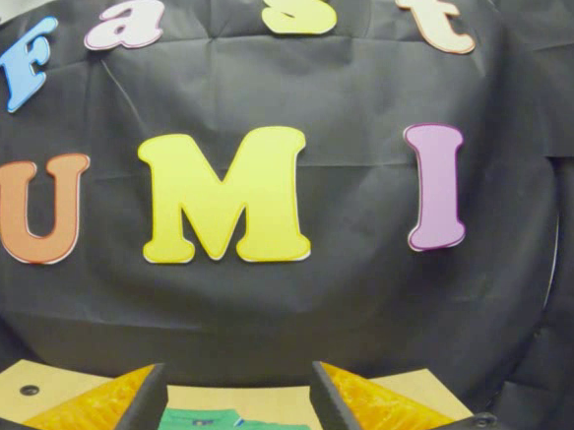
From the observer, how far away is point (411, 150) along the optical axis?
0.644 meters

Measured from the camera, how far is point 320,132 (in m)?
0.645

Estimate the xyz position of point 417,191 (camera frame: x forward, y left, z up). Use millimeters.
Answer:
(641, -285, 60)

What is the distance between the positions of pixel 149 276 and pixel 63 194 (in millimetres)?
293

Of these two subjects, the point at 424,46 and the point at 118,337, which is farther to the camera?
the point at 424,46

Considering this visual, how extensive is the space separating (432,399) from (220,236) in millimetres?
631

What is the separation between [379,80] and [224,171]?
17.13 inches

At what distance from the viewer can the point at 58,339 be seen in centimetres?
57.7

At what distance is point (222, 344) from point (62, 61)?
906 mm

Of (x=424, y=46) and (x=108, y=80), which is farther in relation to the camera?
(x=424, y=46)

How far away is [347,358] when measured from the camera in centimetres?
65.7

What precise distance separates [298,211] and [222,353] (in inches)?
15.53

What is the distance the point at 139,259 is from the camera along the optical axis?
2.009ft

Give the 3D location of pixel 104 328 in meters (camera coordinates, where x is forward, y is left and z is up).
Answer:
(0.597, 0.413, -0.297)

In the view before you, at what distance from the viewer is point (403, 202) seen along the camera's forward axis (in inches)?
25.20

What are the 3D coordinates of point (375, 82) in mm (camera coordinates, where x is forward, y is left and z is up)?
(657, -217, 348)

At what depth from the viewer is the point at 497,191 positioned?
648 mm

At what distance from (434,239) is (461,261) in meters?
0.101

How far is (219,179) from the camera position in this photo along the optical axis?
2.064 feet

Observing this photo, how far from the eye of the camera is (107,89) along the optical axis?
59.8 cm
